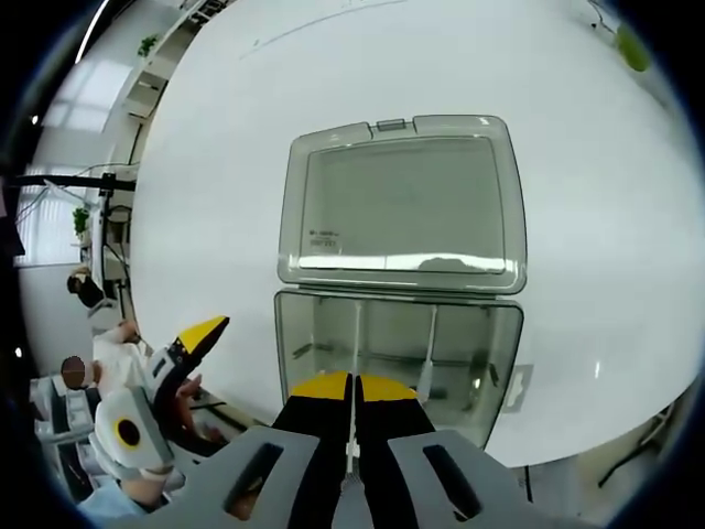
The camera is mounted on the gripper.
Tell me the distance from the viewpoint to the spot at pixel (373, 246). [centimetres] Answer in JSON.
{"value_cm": 15.0}

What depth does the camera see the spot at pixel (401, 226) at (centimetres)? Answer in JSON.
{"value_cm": 14.4}

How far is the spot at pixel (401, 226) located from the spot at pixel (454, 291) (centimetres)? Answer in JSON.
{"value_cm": 5.2}

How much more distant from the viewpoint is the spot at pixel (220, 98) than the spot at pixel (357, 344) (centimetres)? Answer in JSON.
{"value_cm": 6.8}

